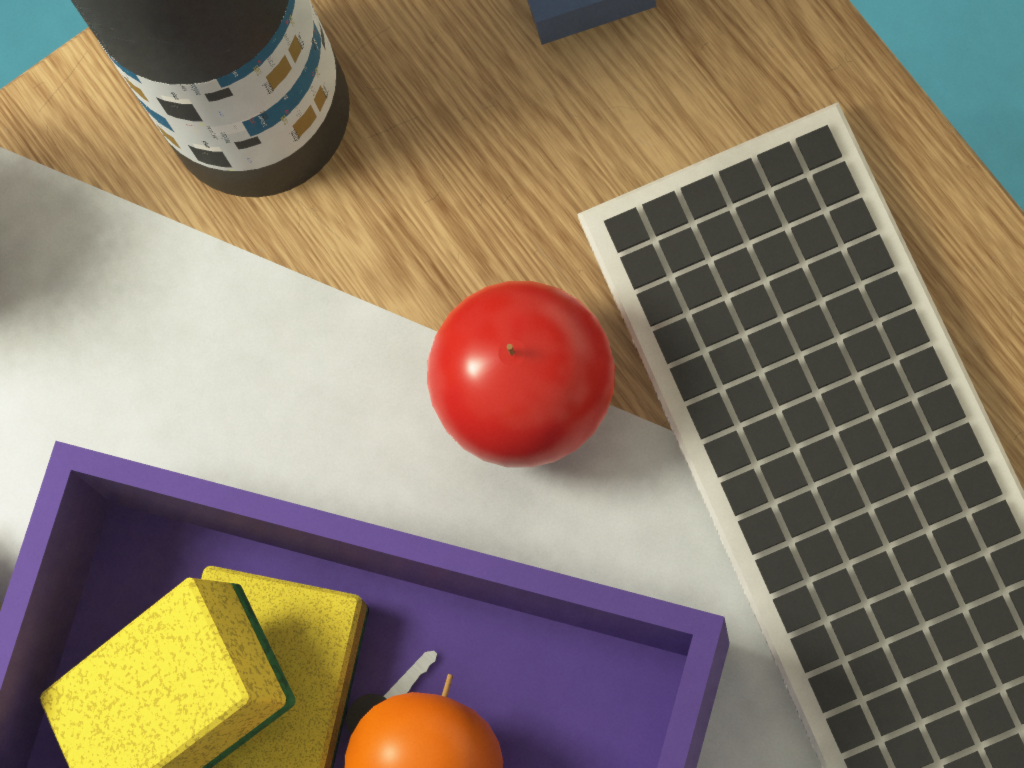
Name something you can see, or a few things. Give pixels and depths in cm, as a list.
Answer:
- sponge [172,685]: 119.2 cm

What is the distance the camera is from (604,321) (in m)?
1.296

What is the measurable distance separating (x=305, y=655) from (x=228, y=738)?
6.2cm

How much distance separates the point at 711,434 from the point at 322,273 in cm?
19.9

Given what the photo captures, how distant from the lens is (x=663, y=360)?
1.273 meters

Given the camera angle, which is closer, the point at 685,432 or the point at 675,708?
the point at 675,708

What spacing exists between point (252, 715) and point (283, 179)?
264 mm

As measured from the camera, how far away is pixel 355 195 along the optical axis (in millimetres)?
1323

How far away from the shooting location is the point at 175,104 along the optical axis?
120.5 centimetres

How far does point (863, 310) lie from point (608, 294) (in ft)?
0.387

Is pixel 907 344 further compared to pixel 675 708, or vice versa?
pixel 907 344

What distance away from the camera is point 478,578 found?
1198 millimetres

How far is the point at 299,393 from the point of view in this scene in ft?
4.271

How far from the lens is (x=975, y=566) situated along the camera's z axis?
123.4 cm

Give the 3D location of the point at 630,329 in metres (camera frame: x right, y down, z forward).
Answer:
(0.054, -0.025, 1.280)

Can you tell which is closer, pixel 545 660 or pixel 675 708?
pixel 675 708

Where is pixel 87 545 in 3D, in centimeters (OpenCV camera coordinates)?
(-19.1, 7.3, 127.7)

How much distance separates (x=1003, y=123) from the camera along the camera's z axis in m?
2.149
